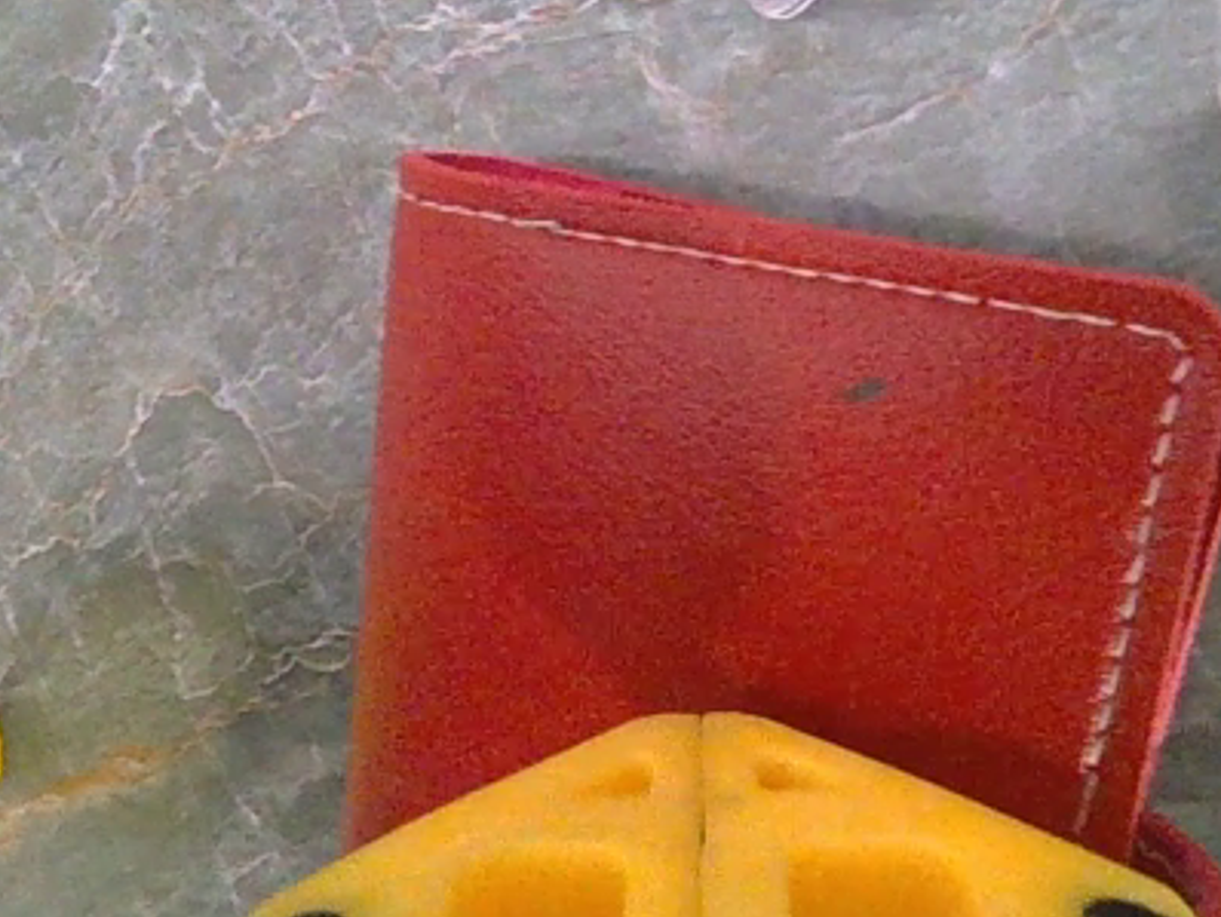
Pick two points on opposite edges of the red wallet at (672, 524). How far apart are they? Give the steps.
Actual span ~ 7.1 cm
Opposite edges: (377, 495), (1207, 578)
Apparent span = sqrt((1207 - 377)**2 + (578 - 495)**2) = 834 px
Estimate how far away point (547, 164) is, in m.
0.12
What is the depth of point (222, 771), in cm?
15.2
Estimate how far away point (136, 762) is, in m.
0.16
